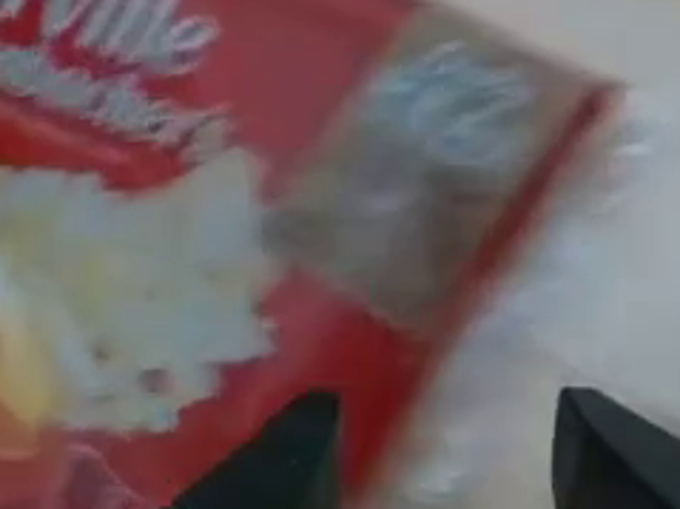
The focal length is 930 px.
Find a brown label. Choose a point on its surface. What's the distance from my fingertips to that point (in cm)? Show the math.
Where the fingertips would meet: at (457, 429), depth ≈ 10.9 cm
Brown label: at (456, 112), depth ≈ 14.5 cm
Forward = object depth - fingertip depth = 14.5 - 10.9 = 3.6 cm
Right of the fingertips ≈ 0.3 cm
Down from the fingertips ≈ -4.3 cm
Total distance = sqrt(forward^2 + right^2 + down^2) = sqrt(3.6^2 + 0.3^2 + (-4.3)^2) = 5.6 cm
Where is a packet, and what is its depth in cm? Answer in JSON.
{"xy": [103, 172], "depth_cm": 16.3}
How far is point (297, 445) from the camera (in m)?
0.088
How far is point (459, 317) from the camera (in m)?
0.139
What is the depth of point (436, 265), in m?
0.141
